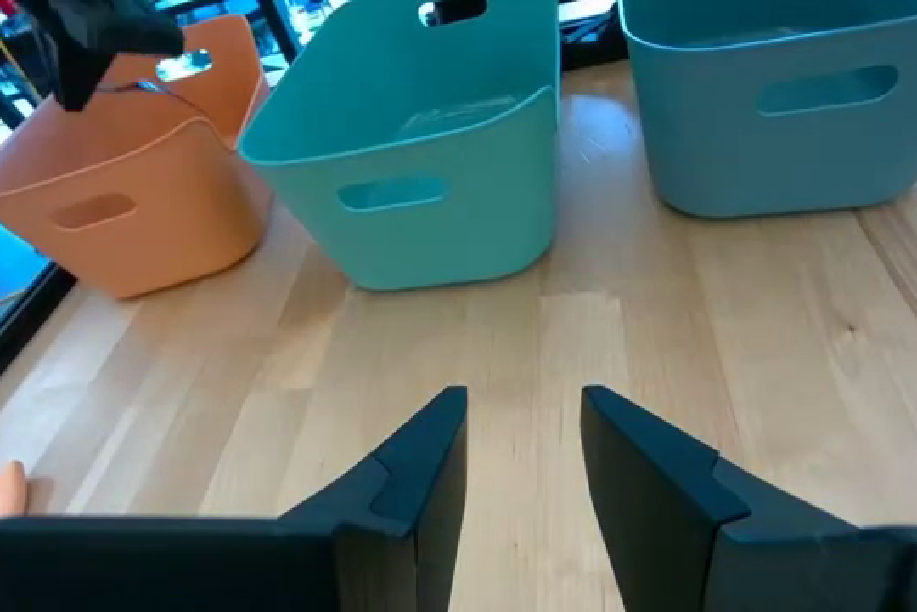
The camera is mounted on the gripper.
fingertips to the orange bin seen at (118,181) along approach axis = 28.1 centimetres
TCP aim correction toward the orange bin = 25.2 centimetres to the left, 1.3 centimetres up
